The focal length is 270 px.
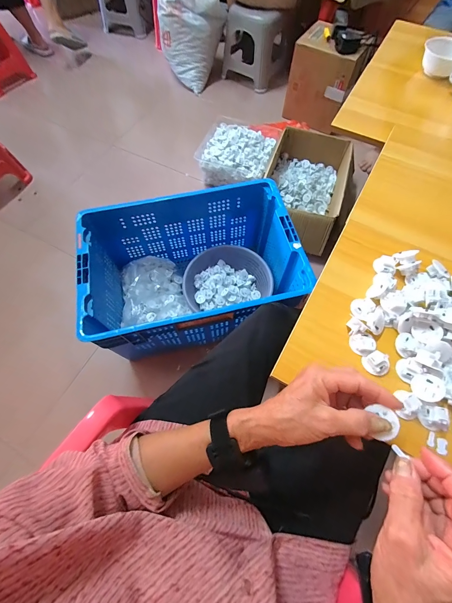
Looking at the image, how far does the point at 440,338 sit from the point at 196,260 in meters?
0.735

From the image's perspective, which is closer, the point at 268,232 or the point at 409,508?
the point at 409,508

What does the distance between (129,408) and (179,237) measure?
655 mm

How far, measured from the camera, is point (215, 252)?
0.984m

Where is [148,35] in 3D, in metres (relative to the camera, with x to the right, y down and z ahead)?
(-0.524, -1.803, 1.830)

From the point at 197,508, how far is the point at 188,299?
635 mm

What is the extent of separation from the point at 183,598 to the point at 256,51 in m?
1.957

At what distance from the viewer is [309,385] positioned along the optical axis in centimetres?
27.4

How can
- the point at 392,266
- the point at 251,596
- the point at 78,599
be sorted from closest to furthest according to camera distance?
the point at 78,599 < the point at 251,596 < the point at 392,266

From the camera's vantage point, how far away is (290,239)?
0.743 m

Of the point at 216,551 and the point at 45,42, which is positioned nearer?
the point at 216,551

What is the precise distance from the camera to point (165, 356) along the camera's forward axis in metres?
0.930

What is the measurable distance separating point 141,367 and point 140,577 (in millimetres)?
695

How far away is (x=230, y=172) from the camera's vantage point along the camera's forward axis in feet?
3.689

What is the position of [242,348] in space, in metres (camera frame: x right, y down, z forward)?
(0.030, 0.087, 0.506)

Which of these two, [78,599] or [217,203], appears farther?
[217,203]

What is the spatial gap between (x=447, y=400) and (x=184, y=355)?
754 millimetres

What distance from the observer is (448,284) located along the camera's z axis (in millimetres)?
378

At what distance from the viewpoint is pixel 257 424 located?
0.901 ft

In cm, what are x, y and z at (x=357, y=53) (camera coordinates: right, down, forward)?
(54.9, -103.8, 113.1)

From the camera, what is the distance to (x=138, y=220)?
83.4 cm

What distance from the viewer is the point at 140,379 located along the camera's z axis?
0.931 m

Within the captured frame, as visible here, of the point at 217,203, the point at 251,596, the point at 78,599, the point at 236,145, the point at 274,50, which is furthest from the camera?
the point at 274,50
